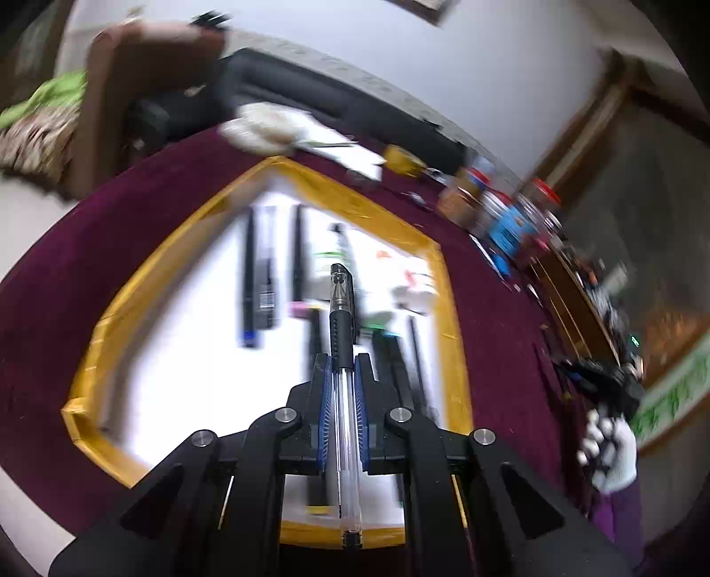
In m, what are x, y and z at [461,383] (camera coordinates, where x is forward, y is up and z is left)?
(0.190, -0.071, -0.093)

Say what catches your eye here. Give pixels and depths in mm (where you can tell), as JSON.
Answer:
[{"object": "clear gel pen", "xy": [341, 320]}, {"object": "yellow-rimmed white tray", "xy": [107, 320], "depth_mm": 92}]

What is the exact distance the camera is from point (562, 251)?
117.1 cm

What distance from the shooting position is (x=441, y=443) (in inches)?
2.44

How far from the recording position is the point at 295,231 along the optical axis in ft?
0.838

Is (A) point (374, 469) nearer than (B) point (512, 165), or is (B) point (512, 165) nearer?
(A) point (374, 469)

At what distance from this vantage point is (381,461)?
62 millimetres

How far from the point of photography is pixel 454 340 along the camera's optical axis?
222mm

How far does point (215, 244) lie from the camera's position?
0.685 feet

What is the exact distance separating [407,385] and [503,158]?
6.781ft

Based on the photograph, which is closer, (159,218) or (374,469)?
(374,469)

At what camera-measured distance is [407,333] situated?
0.252 meters

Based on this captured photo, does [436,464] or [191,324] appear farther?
[191,324]

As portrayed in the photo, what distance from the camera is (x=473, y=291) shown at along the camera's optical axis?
40.3 cm

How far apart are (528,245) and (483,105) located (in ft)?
4.754

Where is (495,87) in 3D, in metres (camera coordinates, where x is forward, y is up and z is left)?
(1.216, 1.359, -1.026)

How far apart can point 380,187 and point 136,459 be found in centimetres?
52.7

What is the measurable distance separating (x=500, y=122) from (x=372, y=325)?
1.986m
